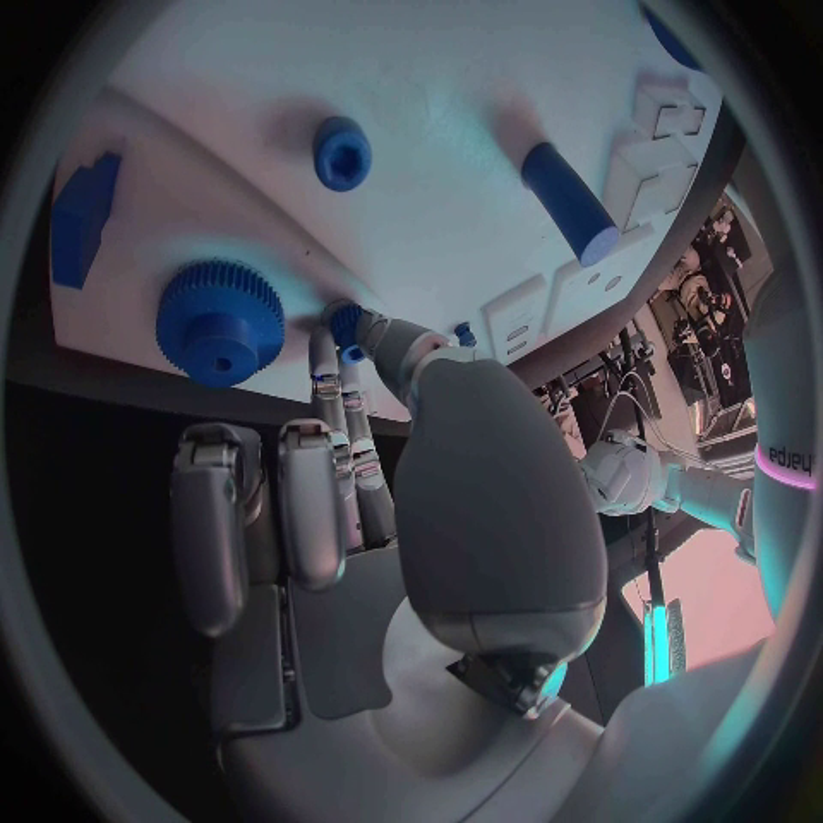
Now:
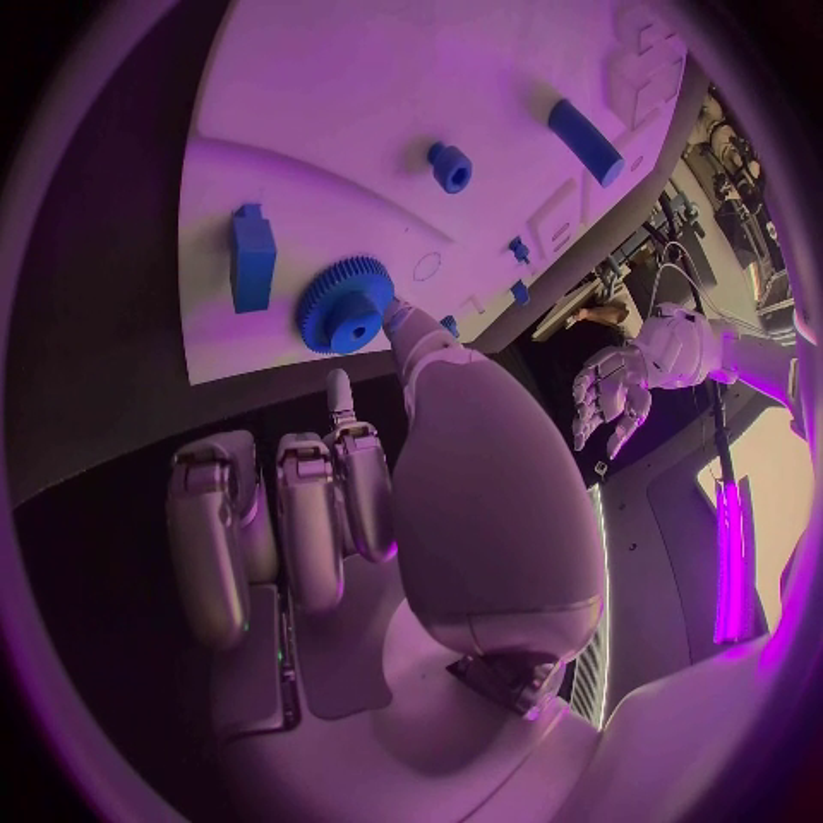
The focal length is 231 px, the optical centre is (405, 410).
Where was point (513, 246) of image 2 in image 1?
[459, 331]
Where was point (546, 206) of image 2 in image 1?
[505, 296]
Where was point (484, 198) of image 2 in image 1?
[418, 243]
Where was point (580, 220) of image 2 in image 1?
[541, 328]
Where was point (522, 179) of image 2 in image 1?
[477, 240]
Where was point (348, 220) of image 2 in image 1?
[221, 209]
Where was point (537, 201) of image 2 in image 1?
[496, 286]
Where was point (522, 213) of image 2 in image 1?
[475, 295]
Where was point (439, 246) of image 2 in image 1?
[356, 294]
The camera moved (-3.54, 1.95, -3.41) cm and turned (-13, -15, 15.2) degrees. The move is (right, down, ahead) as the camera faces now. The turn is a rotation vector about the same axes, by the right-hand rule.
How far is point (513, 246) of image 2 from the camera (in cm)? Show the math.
Match in image 1: (459, 331)
Lens distortion: too large to triangulate
Estimated depth ≈ 17.7 cm
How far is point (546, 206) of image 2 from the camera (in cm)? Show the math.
Match in image 1: (505, 296)
Lens distortion: too large to triangulate
Estimated depth ≈ 14.5 cm
